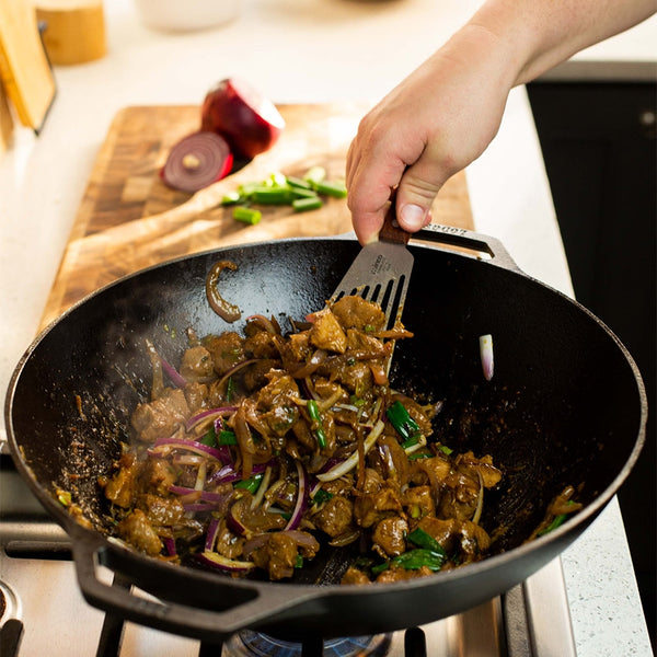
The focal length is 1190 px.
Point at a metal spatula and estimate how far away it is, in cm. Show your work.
Location: (381, 271)
Endpoints: (387, 326), (393, 197)
Apparent size = √((393 - 387)² + (326 - 197)²) = 129 px
Actual size ≈ 8.3 cm
Distance from the camera = focal length × actual size / apparent size = 1190 × 8.3 / 129 = 76.6 cm
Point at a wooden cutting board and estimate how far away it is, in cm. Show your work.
Location: (198, 221)
Endpoints: (73, 225), (461, 172)
Apparent size = √((461 - 73)² + (225 - 172)²) = 392 px
Actual size ≈ 33.2 cm
Distance from the camera = focal length × actual size / apparent size = 1190 × 33.2 / 392 = 100.8 cm
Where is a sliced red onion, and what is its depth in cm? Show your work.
Location: (184, 446)
Endpoints: (153, 445), (220, 452)
Apparent size = √((220 - 153)² + (452 - 445)²) = 67 px
Actual size ≈ 4.1 cm
Distance from the camera = focal length × actual size / apparent size = 1190 × 4.1 / 67 = 72.8 cm
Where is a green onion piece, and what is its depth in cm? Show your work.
Location: (421, 560)
Endpoints: (392, 560), (446, 558)
Apparent size = √((446 - 392)² + (560 - 558)²) = 54 px
Actual size ≈ 3.0 cm
Distance from the camera = focal length × actual size / apparent size = 1190 × 3.0 / 54 = 66.1 cm
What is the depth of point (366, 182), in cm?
76.4
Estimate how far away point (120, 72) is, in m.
1.27
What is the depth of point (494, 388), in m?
0.77
